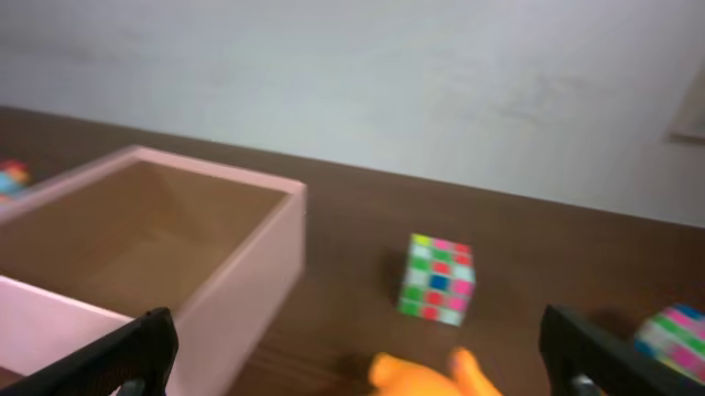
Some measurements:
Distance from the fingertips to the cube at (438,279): 235 millimetres.
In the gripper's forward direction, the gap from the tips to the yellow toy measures 80 millimetres.
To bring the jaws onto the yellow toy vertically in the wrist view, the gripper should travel 120 millimetres down.
